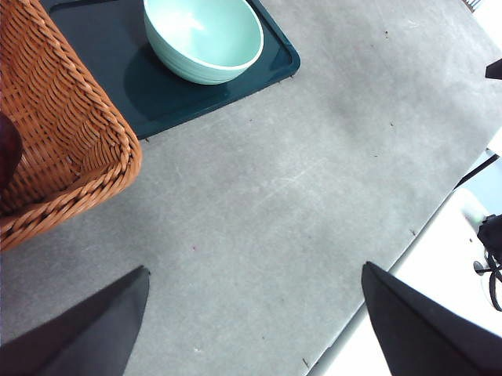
The bowl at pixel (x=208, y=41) lies roughly 34.9 cm from the fingertips.
Lining up the fingers on the wicker basket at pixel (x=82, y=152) means moving them 13.6 cm to the left and 0.0 cm up.
Depth-wise, along the approach, the wicker basket lies in front of the fingers by 16.4 cm.
The lateral move that lines the hand up with the red apple-like fruit is 15.4 cm to the left.
For pointing at the red apple-like fruit, the required shift in the wrist image is up.
